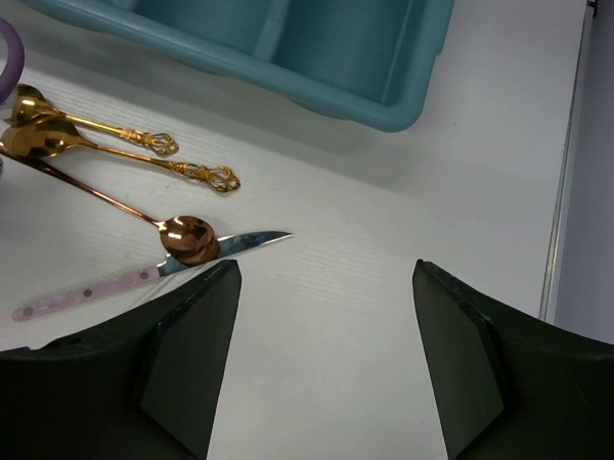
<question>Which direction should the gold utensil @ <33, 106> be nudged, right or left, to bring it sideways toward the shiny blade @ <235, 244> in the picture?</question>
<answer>right</answer>
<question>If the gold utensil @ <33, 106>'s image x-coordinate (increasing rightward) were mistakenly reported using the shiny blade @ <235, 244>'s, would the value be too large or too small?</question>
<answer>too large</answer>
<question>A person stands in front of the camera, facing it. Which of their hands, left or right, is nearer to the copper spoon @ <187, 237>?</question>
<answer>right</answer>
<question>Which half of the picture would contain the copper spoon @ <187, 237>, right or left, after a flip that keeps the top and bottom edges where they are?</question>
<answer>right</answer>
